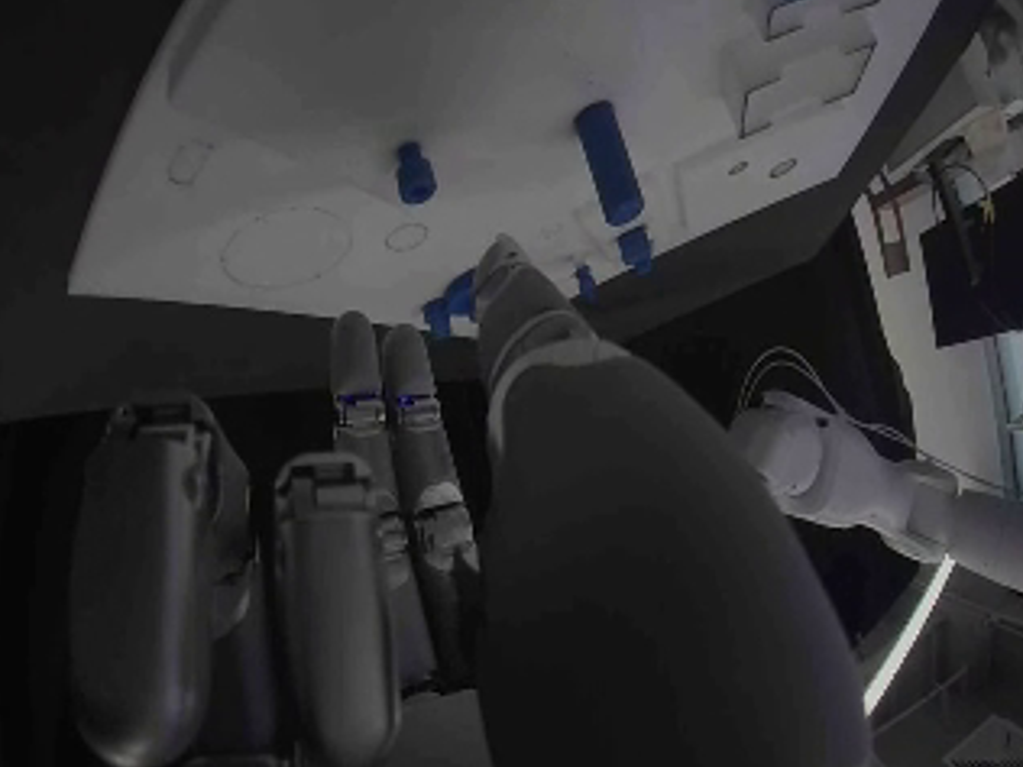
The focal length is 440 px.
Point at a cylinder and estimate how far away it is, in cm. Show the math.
Position in the image: (607, 150)
Edge pixels: (590, 105), (629, 222)
Apparent size = √((629 - 590)² + (222 - 105)²) = 123 px
Real size ≈ 4.0 cm
Distance = focal length · real size / apparent size = 440 · 4.0 / 123 = 14.3 cm
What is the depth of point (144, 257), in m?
0.133
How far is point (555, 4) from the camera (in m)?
0.101
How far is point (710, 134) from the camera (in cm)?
20.9
